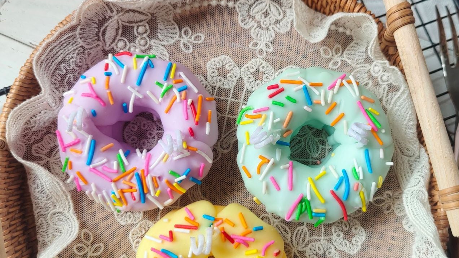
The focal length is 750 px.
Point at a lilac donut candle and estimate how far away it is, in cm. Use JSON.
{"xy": [120, 106], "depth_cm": 37.7}
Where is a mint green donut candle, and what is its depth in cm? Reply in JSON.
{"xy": [344, 140], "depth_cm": 37.0}
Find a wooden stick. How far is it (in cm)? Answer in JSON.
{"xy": [428, 108], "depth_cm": 35.6}
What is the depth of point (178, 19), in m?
0.41
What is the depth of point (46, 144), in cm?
38.6
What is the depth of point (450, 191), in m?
0.34
